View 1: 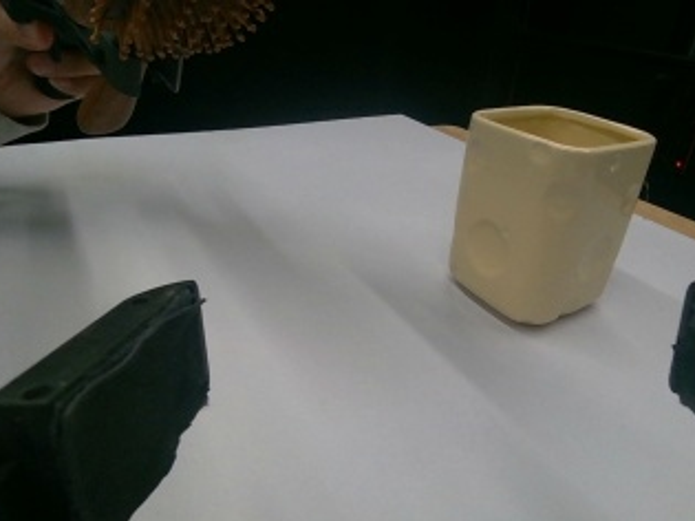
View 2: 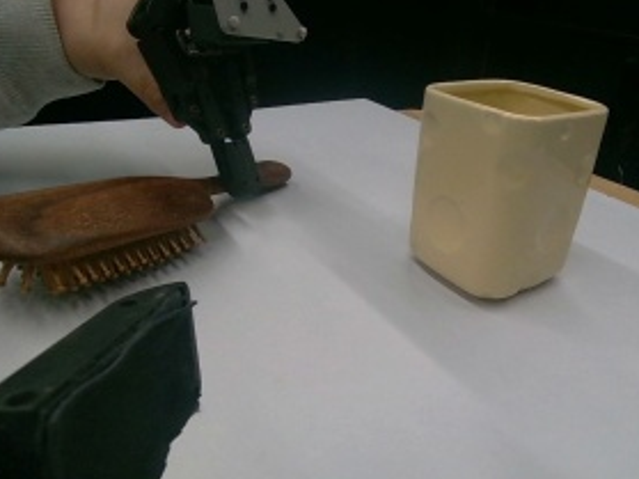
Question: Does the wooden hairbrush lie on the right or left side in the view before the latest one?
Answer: left

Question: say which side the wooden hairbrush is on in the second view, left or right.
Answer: left

